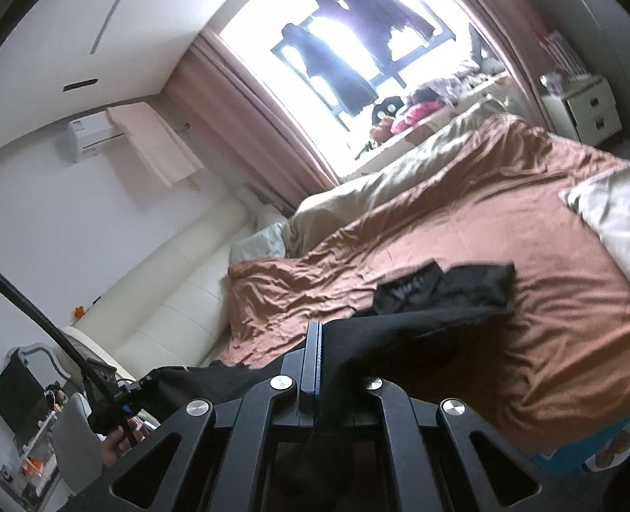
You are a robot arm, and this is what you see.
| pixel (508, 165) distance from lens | 692 millimetres |
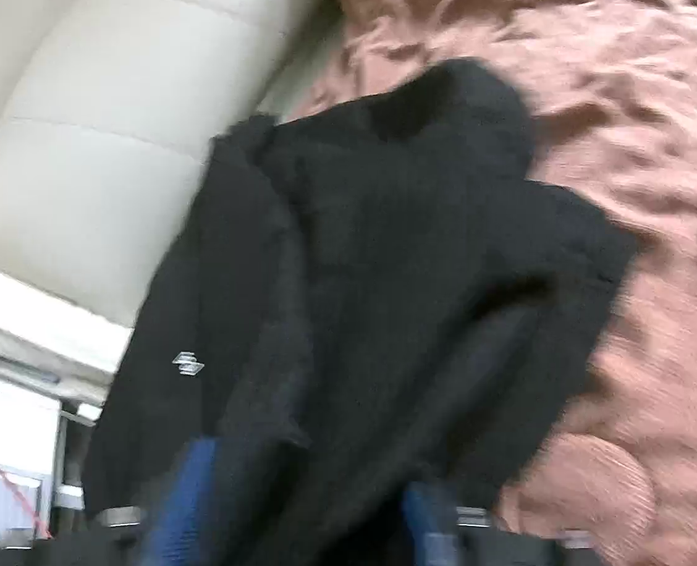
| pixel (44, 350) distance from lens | 434 millimetres |
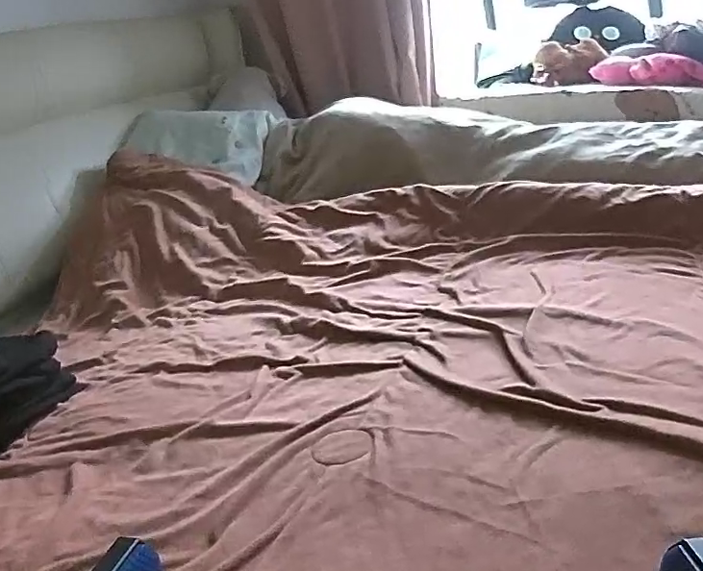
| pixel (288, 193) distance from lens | 1386 millimetres |
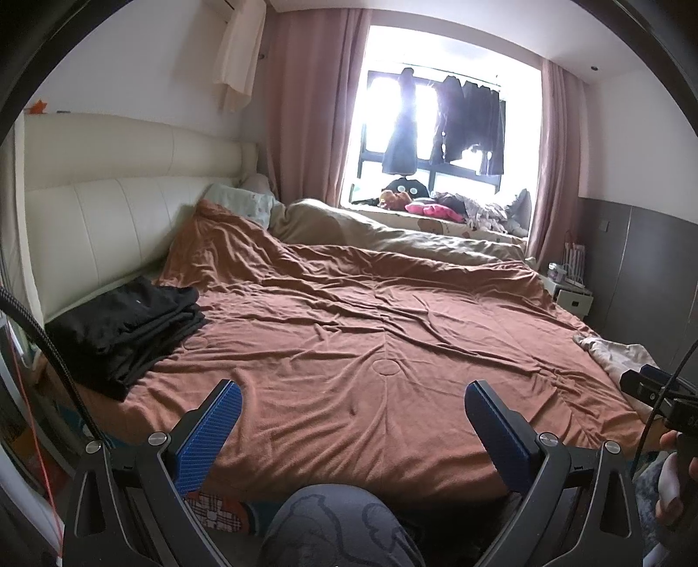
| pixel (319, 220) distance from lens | 1291 millimetres |
